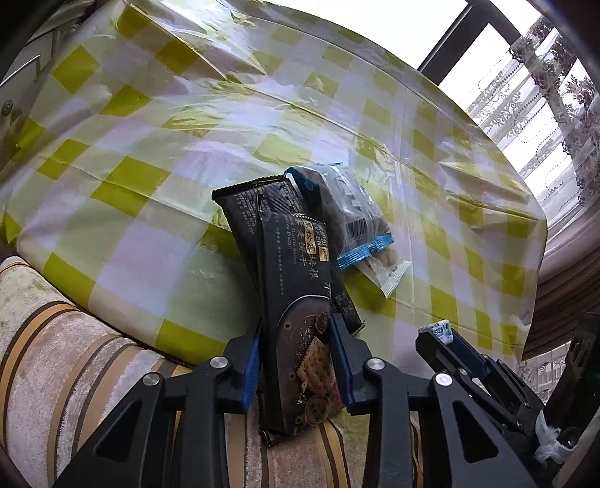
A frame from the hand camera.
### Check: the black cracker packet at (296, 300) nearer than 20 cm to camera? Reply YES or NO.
YES

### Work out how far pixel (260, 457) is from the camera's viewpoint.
~7.6 cm

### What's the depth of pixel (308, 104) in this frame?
~29.9 cm

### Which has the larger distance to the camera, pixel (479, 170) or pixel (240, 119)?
pixel (479, 170)

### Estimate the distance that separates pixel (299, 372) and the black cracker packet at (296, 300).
~3.5 cm

